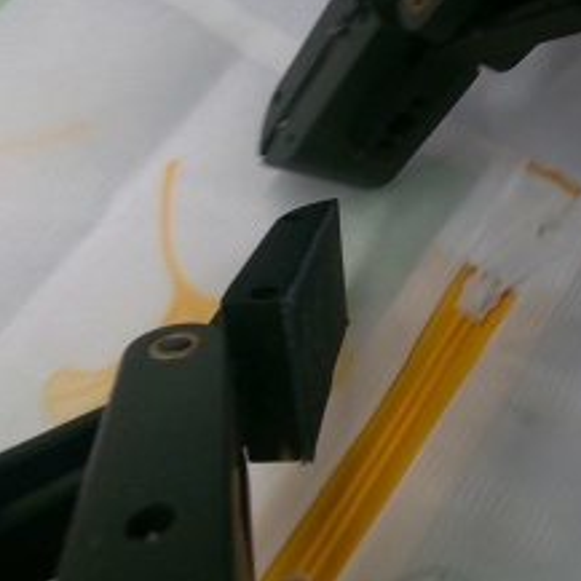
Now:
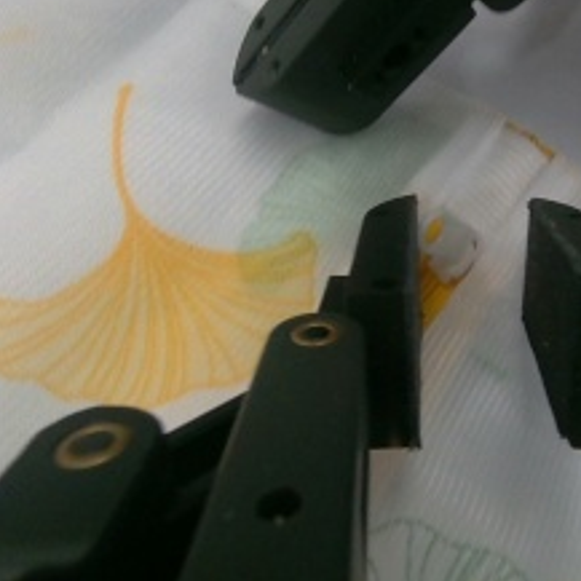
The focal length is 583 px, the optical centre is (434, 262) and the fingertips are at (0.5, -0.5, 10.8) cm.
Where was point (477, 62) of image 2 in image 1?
[500, 102]
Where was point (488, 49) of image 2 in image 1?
[511, 89]
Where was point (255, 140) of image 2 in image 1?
[287, 202]
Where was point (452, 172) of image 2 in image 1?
[479, 218]
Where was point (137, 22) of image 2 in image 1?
[179, 100]
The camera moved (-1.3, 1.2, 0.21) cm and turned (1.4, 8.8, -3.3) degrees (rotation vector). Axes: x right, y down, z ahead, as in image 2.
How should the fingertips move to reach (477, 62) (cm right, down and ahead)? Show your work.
Same point in image 1: (500, 102)
Lens distortion: small
Without the rotation = (500, 102) rotated by (-1.4, -8.8, 3.3) degrees = (419, 120)
Parallax in x = 419 - 477 = -58 px
Pixels from centre = 419 - 434 = -15 px
Depth = (focal length * move right - pixels from centre * move ahead) / parallax = (583 * (-1.3) - (-15) * 0.21) / (-58) = (-757.9 - (-3.15)) / (-58) = -754.75 / (-58) = 13.0 cm
Right of the camera = (x - centre x) * depth / focal length = (477 - 434) * 13.0 / 583 = 1.0 cm
Down from the camera = (y - centre y) * depth / focal length = (62 - 262) * 13.0 / 583 = -4.5 cm
From the fingertips = (right, down, depth) - fingertips = (1.0, -4.5, 13.0) - (0.5, -0.5, 10.8) = (0.5, -4.0, 2.2) cm
Is that point where the fingertips would close? no
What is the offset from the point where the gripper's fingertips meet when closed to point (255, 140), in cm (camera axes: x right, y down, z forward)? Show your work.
Same point in image 1: (287, 202)
Lens distortion: small
Without the rotation = (287, 202) rotated by (-1.4, -8.8, 3.3) degrees = (191, 202)
Parallax in x = 191 - 255 = -64 px
Pixels from centre = 191 - 434 = -243 px
Depth = (focal length * move right - pixels from centre * move ahead) / parallax = (583 * (-1.3) - (-243) * 0.21) / (-64) = (-757.9 - (-51.03)) / (-64) = -706.87 / (-64) = 11.0 cm
Right of the camera = (x - centre x) * depth / focal length = (255 - 434) * 11.0 / 583 = -3.4 cm
Down from the camera = (y - centre y) * depth / focal length = (140 - 262) * 11.0 / 583 = -2.3 cm
From the fingertips = (right, down, depth) - fingertips = (-3.4, -2.3, 11.0) - (0.5, -0.5, 10.8) = (-3.9, -1.8, 0.2) cm
Is that point where the fingertips would close? maybe
